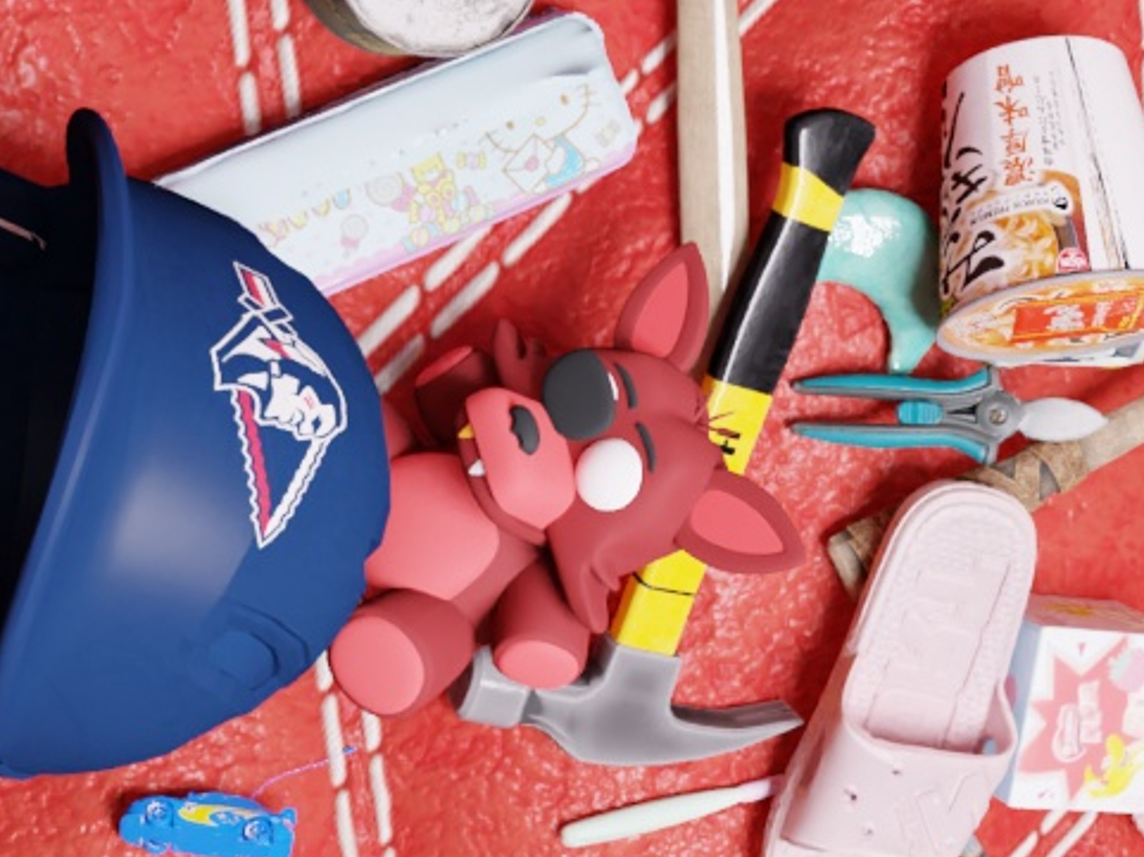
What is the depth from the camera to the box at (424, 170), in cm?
93.6
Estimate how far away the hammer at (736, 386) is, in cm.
100.3
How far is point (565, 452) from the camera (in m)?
0.859
